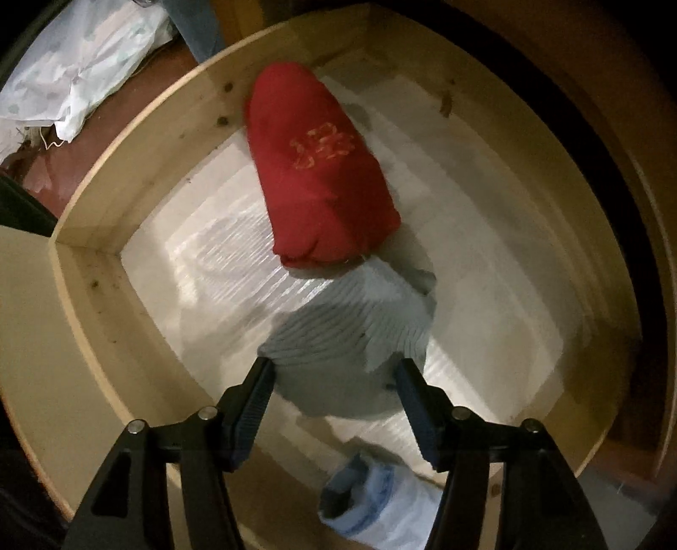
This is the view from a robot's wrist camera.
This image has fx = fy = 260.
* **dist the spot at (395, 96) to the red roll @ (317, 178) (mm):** 124
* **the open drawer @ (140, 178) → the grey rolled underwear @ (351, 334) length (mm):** 166
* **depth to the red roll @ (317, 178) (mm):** 116
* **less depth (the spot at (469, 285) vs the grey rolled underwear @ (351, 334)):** grey rolled underwear @ (351, 334)
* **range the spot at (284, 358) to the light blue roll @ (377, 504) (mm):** 100
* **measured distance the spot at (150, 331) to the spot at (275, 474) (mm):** 130
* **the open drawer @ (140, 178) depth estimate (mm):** 124
